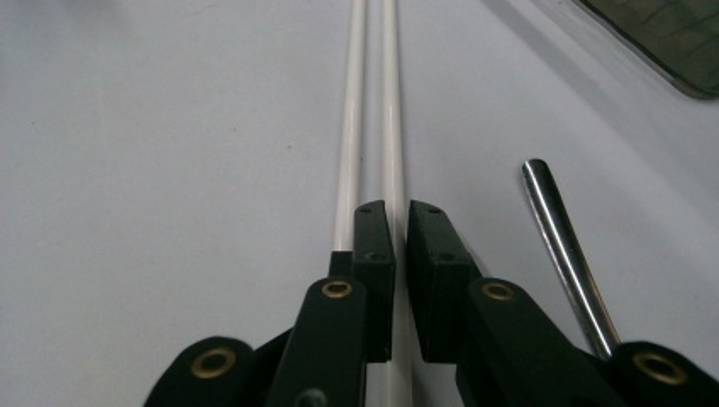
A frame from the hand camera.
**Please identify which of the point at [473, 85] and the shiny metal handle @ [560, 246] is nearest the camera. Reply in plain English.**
The shiny metal handle @ [560, 246] is closest.

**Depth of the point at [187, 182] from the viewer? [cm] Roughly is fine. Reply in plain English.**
It's 12 centimetres away.

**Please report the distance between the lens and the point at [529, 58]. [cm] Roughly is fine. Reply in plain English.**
Roughly 14 centimetres.

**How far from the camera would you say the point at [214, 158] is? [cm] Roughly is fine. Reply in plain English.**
Looks like 13 centimetres.

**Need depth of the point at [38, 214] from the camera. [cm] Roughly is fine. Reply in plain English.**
Looks like 12 centimetres.

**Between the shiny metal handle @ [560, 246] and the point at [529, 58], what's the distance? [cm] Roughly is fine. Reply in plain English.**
About 7 centimetres, straight-line.

